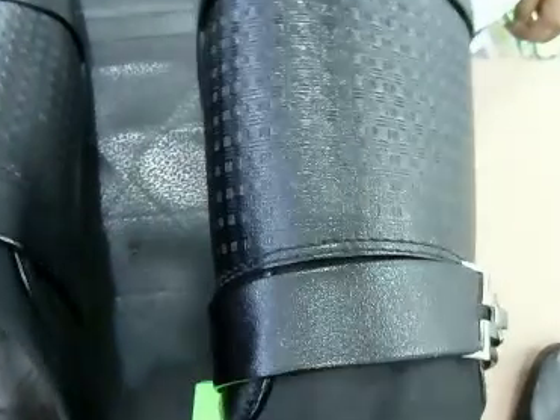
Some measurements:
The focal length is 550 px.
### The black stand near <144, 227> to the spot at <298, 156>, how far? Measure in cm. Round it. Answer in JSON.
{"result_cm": 13}

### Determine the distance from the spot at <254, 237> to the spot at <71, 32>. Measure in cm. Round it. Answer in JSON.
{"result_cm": 13}

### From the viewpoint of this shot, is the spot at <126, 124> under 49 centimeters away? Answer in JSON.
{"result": true}

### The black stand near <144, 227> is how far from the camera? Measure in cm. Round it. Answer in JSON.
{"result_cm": 22}

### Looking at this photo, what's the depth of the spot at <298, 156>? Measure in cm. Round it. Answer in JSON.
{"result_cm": 11}

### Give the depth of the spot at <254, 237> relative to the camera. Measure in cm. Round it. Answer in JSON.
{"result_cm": 11}

